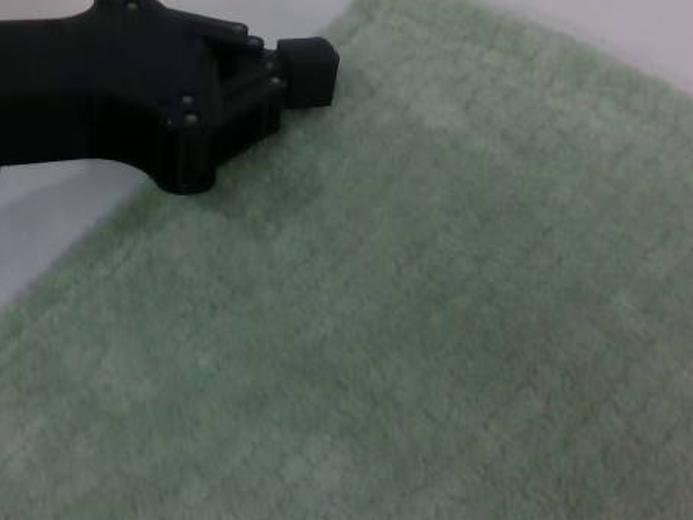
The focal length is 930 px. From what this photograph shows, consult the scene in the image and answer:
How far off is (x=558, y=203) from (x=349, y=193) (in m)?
0.07

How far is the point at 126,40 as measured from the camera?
0.30 metres

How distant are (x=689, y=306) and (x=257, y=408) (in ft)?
0.42

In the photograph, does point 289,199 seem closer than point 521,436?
No

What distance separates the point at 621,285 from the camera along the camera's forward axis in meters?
0.28

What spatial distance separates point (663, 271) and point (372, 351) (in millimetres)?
88

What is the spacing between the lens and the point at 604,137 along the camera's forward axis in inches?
12.21

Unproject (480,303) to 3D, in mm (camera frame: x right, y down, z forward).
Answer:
(41, 13, 286)

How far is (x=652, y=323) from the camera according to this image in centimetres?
27.1

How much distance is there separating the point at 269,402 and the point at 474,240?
8.3cm

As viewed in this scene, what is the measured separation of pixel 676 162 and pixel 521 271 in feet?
0.20

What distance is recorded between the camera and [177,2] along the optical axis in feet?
1.31

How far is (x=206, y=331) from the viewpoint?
0.30m

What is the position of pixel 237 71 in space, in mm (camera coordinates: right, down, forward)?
(-37, -64, 315)

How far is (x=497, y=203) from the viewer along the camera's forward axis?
305mm

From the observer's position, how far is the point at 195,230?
32.5 centimetres

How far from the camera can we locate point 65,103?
0.927ft

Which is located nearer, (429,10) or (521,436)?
(521,436)

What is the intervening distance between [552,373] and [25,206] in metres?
0.21

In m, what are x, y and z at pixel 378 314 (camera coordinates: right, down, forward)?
(0.010, 0.017, 0.291)
